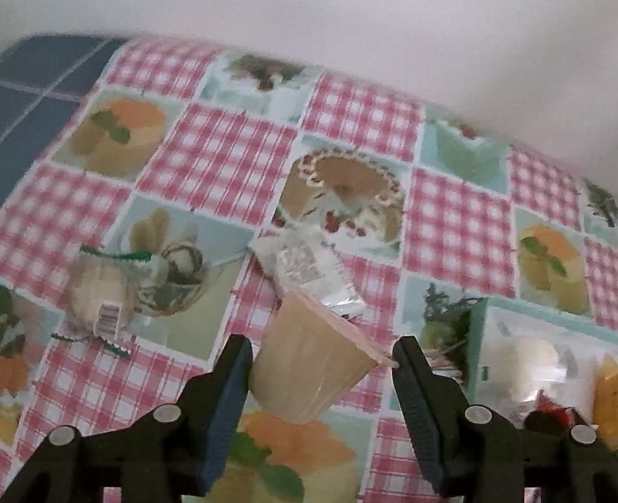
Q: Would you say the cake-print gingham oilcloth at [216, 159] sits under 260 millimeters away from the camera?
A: No.
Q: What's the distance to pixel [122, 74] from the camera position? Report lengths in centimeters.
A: 36.4 centimeters.
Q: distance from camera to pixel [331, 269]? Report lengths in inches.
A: 11.0 inches.
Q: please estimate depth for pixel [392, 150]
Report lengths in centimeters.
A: 37.5 centimeters.
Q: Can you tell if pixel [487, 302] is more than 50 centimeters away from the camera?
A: No.
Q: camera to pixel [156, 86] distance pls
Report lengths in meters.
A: 0.365 meters.
